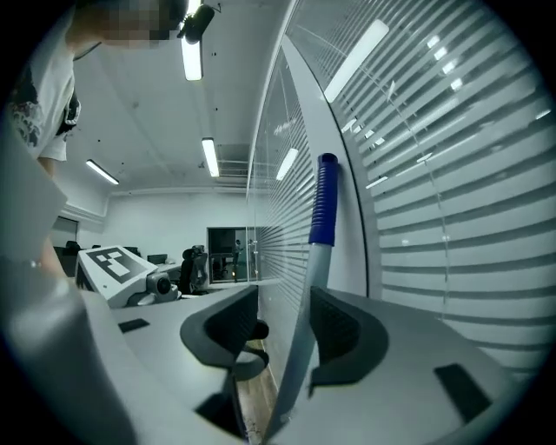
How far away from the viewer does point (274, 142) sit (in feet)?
2.144

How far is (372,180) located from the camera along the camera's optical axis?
0.491 feet

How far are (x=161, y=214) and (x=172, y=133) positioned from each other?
2.359 m

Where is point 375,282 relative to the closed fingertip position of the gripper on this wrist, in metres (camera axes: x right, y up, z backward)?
(0.129, -0.023, -0.034)

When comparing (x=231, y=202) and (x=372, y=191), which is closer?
(x=372, y=191)

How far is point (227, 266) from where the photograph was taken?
12.928ft

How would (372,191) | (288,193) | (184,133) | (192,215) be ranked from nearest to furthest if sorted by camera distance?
(372,191) → (288,193) → (184,133) → (192,215)

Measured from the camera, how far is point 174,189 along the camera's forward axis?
125.10 inches

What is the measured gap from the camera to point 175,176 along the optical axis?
3.349m

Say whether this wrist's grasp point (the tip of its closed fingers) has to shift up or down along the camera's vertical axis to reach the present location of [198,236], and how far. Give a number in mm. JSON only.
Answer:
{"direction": "down", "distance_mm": 311}

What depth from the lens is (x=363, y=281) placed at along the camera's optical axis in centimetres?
15.7

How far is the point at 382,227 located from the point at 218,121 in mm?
3370

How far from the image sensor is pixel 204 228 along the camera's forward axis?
362.9 cm

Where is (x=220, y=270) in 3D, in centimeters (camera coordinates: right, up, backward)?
(-193.6, -146.7, -383.9)

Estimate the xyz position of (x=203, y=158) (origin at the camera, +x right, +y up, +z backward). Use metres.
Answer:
(-2.151, 1.834, -3.124)

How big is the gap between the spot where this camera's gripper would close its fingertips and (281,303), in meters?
0.516

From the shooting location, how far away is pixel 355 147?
0.169 metres

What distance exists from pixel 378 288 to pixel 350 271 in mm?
49

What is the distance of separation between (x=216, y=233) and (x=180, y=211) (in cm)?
131.8

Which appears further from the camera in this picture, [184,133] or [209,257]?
[209,257]

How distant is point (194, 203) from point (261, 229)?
3.641 m

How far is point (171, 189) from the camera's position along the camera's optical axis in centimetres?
313.6

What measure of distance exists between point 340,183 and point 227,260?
171.51 inches

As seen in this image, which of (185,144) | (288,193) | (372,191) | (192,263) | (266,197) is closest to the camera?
(372,191)

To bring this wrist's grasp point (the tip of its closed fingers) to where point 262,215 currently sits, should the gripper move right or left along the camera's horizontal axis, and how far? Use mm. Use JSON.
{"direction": "left", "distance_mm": 132}

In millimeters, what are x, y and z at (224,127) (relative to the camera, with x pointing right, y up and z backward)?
(-1267, 2179, -2419)

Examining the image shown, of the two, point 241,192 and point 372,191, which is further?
point 241,192
